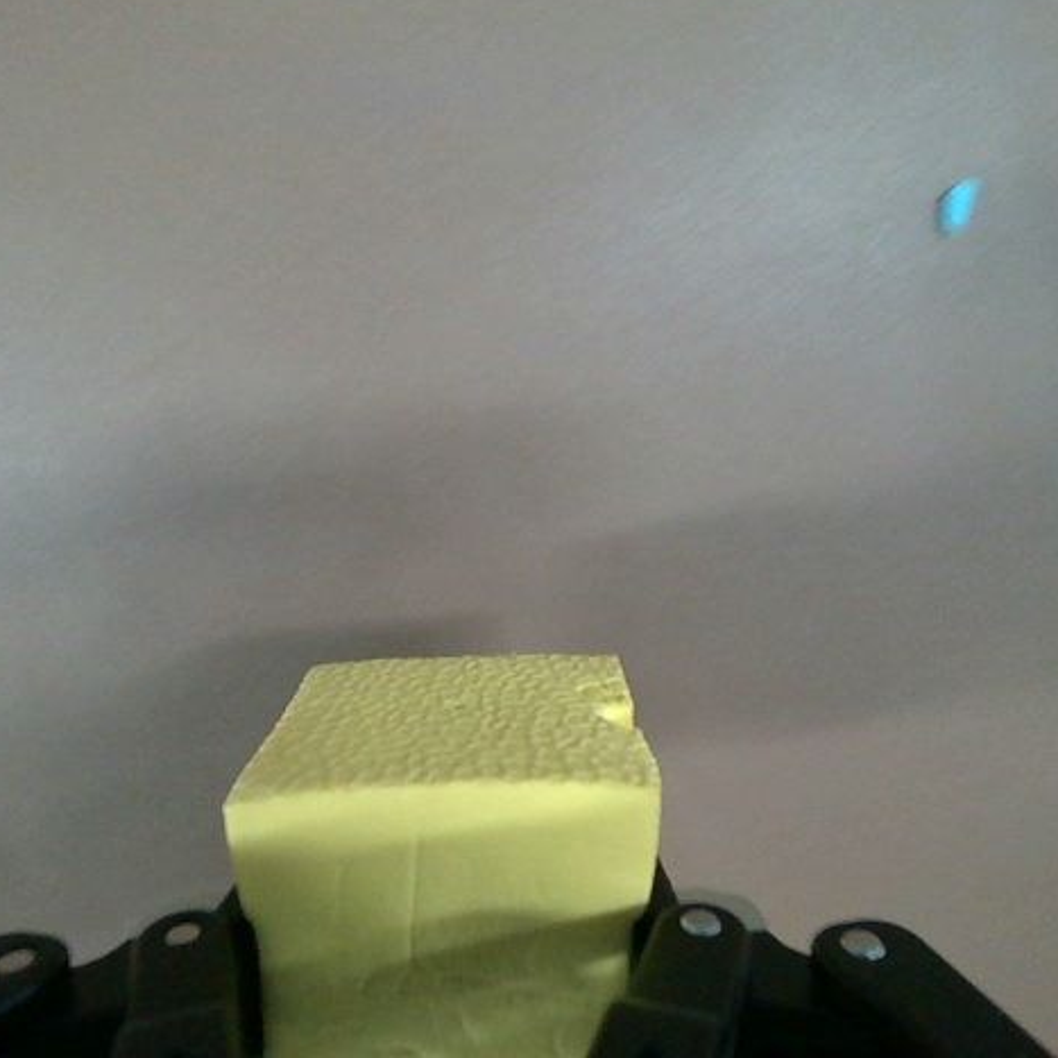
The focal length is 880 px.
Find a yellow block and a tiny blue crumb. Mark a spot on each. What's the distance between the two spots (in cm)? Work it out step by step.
Yellow block: at (442, 818), depth ≈ 11.4 cm
Tiny blue crumb: at (961, 198), depth ≈ 23.6 cm
Gap across the image ≈ 18.0 cm
Depth gap = 23.6 - 11.4 = 12.2 cm
Total distance = √(gap across the image² + depth gap²) = √(18.0² + 12.2²) = 21.7 cm
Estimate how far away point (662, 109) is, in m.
0.233
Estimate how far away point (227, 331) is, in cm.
24.4
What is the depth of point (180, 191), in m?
0.238
